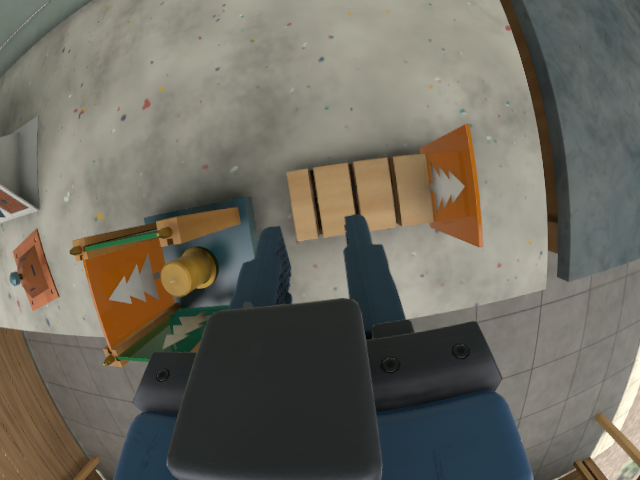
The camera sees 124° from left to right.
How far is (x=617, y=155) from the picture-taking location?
1.017ft

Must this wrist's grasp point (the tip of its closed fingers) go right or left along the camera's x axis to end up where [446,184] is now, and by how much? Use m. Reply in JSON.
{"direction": "right", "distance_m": 0.124}

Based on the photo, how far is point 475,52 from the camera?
0.31m

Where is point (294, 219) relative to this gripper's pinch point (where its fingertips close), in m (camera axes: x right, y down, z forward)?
(-0.027, -0.025, 0.175)

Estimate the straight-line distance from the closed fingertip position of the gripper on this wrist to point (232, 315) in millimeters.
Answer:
105

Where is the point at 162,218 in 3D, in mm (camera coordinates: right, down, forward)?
(-204, -28, 346)

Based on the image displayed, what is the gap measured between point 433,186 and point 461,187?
0.08 meters

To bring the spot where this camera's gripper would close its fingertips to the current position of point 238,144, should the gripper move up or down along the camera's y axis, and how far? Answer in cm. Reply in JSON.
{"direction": "up", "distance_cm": 12.3}

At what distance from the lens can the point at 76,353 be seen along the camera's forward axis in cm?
146.1

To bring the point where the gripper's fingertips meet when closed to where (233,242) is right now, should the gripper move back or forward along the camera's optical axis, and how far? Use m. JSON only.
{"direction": "forward", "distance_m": 0.186}

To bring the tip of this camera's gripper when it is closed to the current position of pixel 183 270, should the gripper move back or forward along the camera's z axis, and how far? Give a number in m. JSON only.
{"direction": "forward", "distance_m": 0.128}

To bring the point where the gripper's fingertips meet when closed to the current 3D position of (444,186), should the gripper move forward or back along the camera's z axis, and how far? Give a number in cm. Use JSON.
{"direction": "forward", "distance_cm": 11.5}

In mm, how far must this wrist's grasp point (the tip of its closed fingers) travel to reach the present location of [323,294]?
229

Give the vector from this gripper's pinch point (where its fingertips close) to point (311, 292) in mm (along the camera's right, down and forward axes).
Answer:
(-9, 66, 219)

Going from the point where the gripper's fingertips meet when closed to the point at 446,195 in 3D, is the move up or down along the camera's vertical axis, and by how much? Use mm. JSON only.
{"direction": "up", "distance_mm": 45}

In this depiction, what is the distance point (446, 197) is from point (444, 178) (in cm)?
1.9

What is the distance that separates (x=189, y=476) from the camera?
3.0cm

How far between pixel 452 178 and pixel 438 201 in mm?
54

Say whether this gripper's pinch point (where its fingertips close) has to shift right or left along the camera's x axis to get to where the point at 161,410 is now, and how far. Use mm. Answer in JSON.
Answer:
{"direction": "left", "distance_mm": 39}

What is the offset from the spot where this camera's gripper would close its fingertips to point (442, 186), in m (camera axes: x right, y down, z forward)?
(0.125, -0.056, 0.120)
